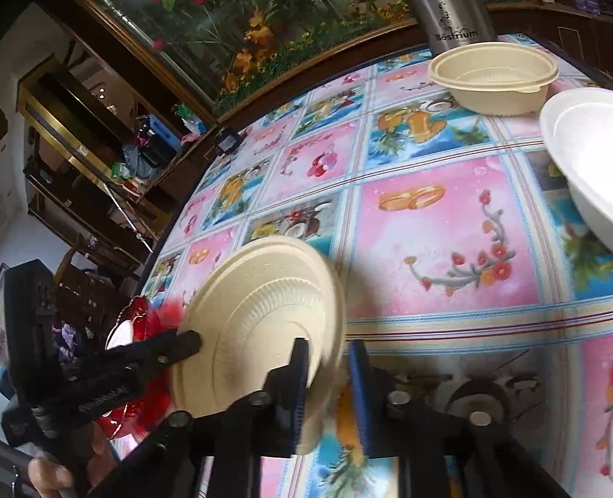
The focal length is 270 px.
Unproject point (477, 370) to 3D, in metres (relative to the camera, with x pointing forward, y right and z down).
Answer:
(0.105, 0.086, 0.059)

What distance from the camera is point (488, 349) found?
10.8 centimetres

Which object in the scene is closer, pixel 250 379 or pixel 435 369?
pixel 435 369

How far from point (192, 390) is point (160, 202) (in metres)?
2.289

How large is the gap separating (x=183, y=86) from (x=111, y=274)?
304.9 centimetres

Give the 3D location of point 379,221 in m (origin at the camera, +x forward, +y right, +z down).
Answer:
(0.205, 0.056, -0.022)

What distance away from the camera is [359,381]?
0.269ft

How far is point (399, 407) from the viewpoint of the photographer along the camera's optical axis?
0.065 m

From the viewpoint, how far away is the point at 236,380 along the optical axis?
17.1 centimetres

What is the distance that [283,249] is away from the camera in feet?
0.552

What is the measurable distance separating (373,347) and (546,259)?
11.9cm

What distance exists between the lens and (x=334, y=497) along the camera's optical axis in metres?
0.101

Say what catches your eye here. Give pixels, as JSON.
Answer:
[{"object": "beige bowl", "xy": [490, 79]}, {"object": "steel flask", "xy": [456, 14]}]

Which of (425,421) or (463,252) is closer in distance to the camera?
(425,421)

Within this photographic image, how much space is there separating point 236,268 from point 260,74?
1.354 meters

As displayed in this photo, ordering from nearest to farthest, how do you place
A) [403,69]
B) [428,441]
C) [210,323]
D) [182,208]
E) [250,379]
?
[428,441]
[250,379]
[210,323]
[403,69]
[182,208]

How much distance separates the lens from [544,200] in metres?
0.127

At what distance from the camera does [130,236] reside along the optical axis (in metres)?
3.287
